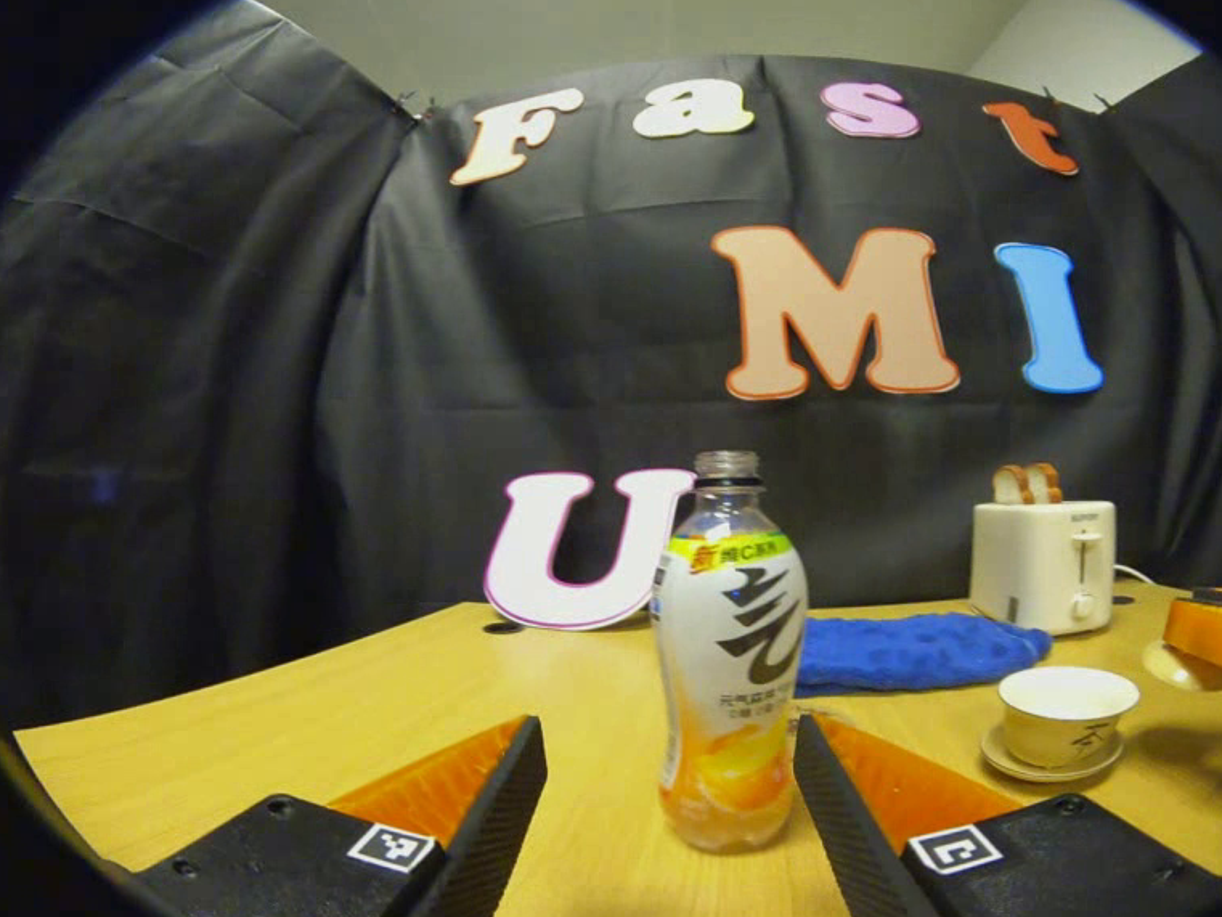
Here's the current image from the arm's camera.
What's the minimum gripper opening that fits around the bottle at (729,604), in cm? roughly 5.5 cm
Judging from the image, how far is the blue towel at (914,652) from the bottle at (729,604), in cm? Approximately 33.4 cm.
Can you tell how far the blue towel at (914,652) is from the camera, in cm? The camera is 42.7 cm from the blue towel at (914,652).
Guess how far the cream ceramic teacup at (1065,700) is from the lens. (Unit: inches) About 9.0 in.
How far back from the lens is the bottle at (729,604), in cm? 18.5 cm or so.
